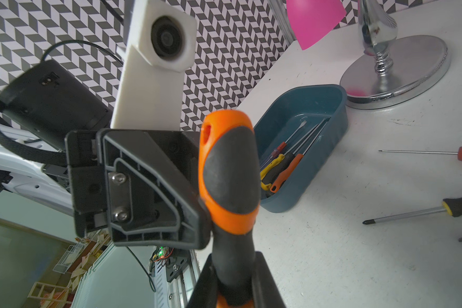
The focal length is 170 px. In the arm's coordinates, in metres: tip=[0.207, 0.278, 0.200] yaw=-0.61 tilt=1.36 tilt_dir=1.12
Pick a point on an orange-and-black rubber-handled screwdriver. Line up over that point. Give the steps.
Orange-and-black rubber-handled screwdriver: at (224, 144)
Spot straight below the gripper: (224, 257)
Offset right in the picture ≈ 0.040 m
Offset up in the picture ≈ 0.009 m
Picture right, in the arm's axes = (cos(yaw), sin(yaw)) = (cos(-0.61), sin(-0.61)) = (0.820, -0.573)
Picture up, in the arm's axes = (-sin(yaw), cos(yaw)) = (0.573, 0.820)
Move = offset right * picture right + offset up * picture up = 0.040 * (0.820, -0.573) + 0.009 * (0.573, 0.820) = (0.038, -0.016) m
Goal = tip + move = (0.207, 0.278) + (0.038, -0.016) = (0.245, 0.262) m
Distance to move = sqrt(0.038^2 + (-0.016)^2) = 0.041 m
Lined up before moving (within 0.02 m)? 0.041 >= 0.02, so no
